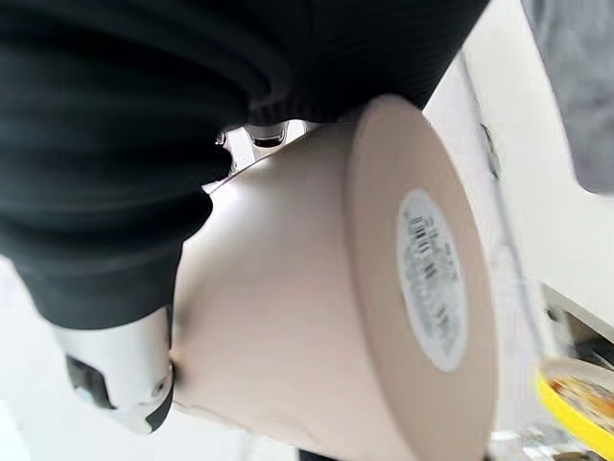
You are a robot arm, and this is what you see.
For pixel column 576, row 180 versus pixel column 175, row 381, closer to the camera is pixel column 175, row 381.
The estimated depth of pixel column 431, row 114 from the camera is 62 cm.
Pixel column 324, row 279 has a depth from the camera of 6 cm.
The straight-line distance between pixel column 580, row 146 and pixel column 175, row 381 is 45 cm.
The straight-line distance between pixel column 403, row 89 and pixel column 576, row 180 is 41 cm.
